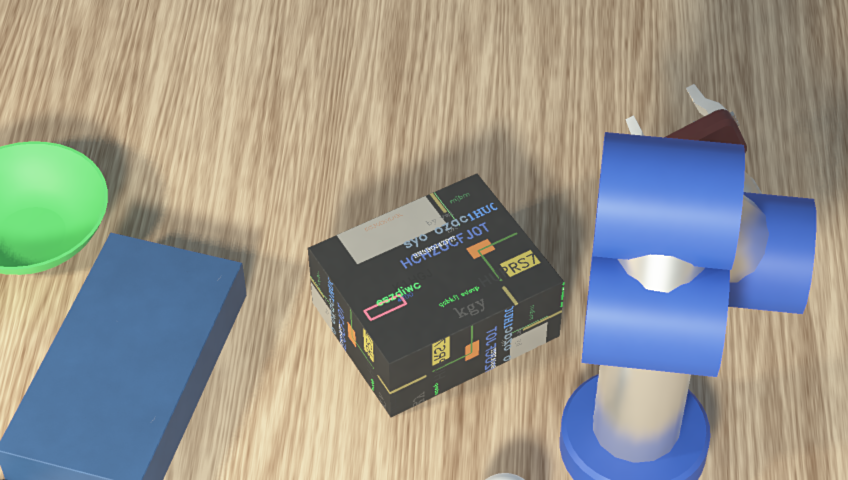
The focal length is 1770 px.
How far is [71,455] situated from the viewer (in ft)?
4.82

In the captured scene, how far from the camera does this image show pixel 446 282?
1544mm

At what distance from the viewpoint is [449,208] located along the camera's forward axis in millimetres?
1598

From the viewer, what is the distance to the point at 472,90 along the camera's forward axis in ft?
5.93

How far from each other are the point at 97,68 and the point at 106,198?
22.8 centimetres

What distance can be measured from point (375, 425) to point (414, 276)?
5.30 inches

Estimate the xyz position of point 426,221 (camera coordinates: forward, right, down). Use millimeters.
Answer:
(1589, 2, -17)

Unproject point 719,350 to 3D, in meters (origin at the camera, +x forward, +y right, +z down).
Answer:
(1.333, 0.223, 0.083)

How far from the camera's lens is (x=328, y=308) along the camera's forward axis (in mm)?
1590

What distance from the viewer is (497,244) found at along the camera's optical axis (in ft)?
5.16

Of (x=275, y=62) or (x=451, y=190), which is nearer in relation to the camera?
(x=451, y=190)

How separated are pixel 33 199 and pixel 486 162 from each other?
1.450 feet

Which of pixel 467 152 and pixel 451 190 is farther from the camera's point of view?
pixel 467 152

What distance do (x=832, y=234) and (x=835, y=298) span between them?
0.08 metres

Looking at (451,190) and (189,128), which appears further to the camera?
(189,128)

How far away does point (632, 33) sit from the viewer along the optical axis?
73.18 inches

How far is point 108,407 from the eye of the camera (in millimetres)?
1500
